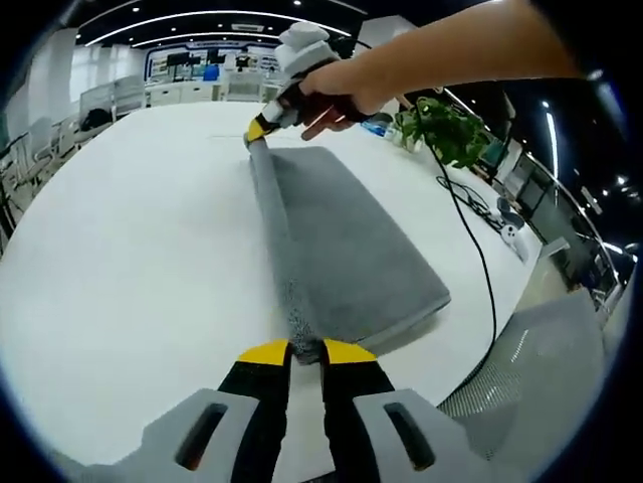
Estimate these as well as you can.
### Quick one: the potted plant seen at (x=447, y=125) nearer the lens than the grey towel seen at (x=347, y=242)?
no

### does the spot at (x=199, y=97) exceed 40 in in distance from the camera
yes

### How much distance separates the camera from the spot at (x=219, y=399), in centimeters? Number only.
5.1

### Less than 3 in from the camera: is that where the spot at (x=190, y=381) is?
no

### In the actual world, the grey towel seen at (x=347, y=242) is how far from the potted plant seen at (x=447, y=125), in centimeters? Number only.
69.5

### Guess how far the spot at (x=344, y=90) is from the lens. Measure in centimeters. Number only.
18.8

